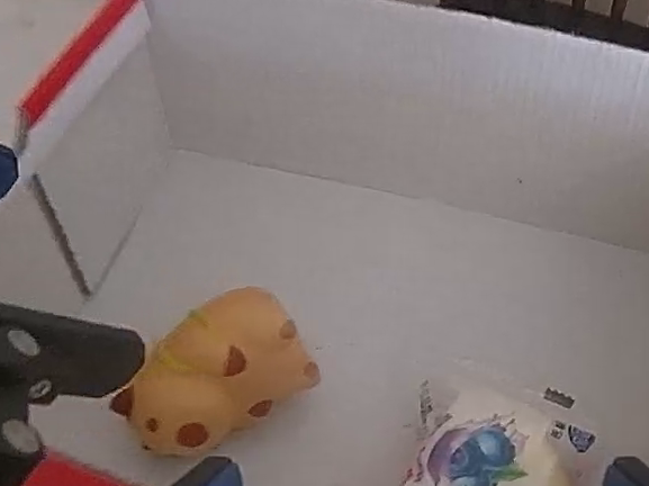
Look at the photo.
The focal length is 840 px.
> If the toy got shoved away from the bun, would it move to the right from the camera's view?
No
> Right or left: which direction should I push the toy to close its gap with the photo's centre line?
Right
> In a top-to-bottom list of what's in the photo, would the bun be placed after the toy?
Yes
